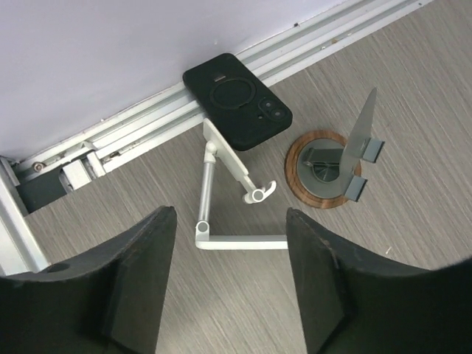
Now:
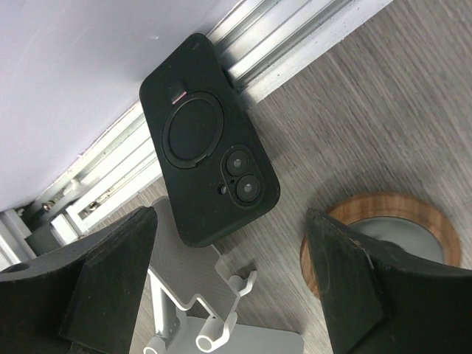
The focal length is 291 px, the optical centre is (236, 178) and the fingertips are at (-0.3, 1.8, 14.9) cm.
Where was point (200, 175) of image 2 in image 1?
[242, 112]
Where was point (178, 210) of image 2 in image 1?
[228, 129]
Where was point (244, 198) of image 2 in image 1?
[276, 117]
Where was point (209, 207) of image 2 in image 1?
[253, 124]
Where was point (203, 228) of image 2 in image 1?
[250, 133]
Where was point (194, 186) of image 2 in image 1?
[240, 117]
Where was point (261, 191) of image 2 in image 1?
[286, 114]
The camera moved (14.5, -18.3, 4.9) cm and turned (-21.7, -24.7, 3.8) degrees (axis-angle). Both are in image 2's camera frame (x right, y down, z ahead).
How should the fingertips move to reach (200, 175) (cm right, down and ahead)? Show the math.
In image 1: (242, 112)
Lens distortion: small
Corrected for the turn = (242, 112) rotated by (21.7, 24.7, -3.8) degrees = (384, -47)
Shift in y = -47 - 175 = -222 px
Pixels from centre = -47 - 178 = -225 px
Depth = (focal length × move down - pixels from centre × move ahead) / shift = (291 × (-18.3) - (-225) × 4.9) / (-222) = (-5325.3 - (-1102.5)) / (-222) = -4222.8 / (-222) = 19.0 cm
Right of the camera = (x - centre x) × depth / focal length = (200 - 236) × 19.0 / 291 = -2.4 cm
Down from the camera = (y - centre y) × depth / focal length = (175 - 178) × 19.0 / 291 = -0.2 cm
From the fingertips = (right, down, depth) - fingertips = (-2.4, -0.2, 19.0) - (-0.3, 1.8, 14.9) = (-2.1, -2.0, 4.1) cm
Between the fingers? no
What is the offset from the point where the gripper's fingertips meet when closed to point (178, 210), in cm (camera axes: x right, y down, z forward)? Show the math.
In image 1: (228, 129)
Lens distortion: small
Corrected for the turn = (228, 129) rotated by (21.7, 24.7, -3.8) degrees = (363, -16)
Shift in y = -16 - 210 = -226 px
Pixels from centre = -16 - 178 = -194 px
Depth = (focal length × move down - pixels from centre × move ahead) / shift = (291 × (-18.3) - (-194) × 4.9) / (-226) = (-5325.3 - (-950.6)) / (-226) = -4374.7 / (-226) = 19.4 cm
Right of the camera = (x - centre x) × depth / focal length = (178 - 236) × 19.4 / 291 = -3.9 cm
Down from the camera = (y - centre y) × depth / focal length = (210 - 178) × 19.4 / 291 = 2.1 cm
From the fingertips = (right, down, depth) - fingertips = (-3.9, 2.1, 19.4) - (-0.3, 1.8, 14.9) = (-3.6, 0.3, 4.5) cm
Between the fingers? no
